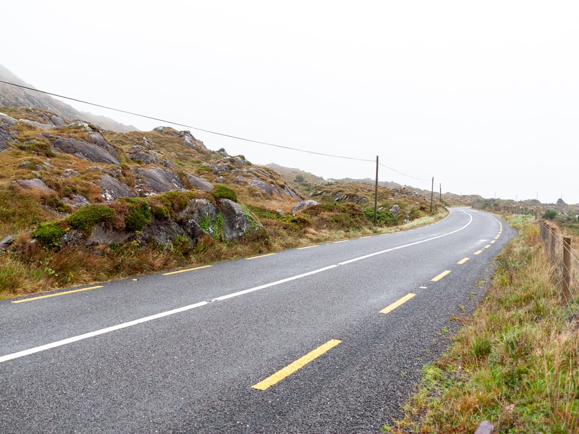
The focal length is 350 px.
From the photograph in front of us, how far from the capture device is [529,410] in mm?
2700

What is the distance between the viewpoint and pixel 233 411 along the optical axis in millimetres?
3116

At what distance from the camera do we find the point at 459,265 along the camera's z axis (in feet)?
35.5

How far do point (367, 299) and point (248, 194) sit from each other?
31582mm

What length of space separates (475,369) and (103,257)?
8.27 meters

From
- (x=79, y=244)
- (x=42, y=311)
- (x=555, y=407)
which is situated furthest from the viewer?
(x=79, y=244)

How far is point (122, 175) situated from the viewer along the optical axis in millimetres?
23621

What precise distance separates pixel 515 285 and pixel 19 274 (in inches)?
396

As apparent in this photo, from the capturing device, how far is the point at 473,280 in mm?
8615

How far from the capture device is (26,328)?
495 centimetres

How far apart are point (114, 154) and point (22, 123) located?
7.42 metres

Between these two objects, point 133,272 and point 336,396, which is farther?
point 133,272

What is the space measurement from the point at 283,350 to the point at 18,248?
6970mm

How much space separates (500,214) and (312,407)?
65.3m

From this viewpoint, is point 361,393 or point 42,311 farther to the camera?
point 42,311

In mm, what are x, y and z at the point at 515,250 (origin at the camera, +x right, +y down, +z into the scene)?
(8038, 1188, 12147)

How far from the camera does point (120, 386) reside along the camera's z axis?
349 centimetres

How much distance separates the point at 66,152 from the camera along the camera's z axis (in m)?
26.1

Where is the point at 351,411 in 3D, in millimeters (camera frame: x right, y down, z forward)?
(570, 1773, 3144)

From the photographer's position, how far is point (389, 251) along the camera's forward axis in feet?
45.4

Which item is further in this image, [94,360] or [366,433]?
[94,360]

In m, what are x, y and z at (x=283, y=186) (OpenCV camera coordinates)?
(-0.85, -4.15, 47.14)

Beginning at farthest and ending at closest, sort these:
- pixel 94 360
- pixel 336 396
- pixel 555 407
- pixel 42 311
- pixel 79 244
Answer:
pixel 79 244 > pixel 42 311 > pixel 94 360 > pixel 336 396 > pixel 555 407
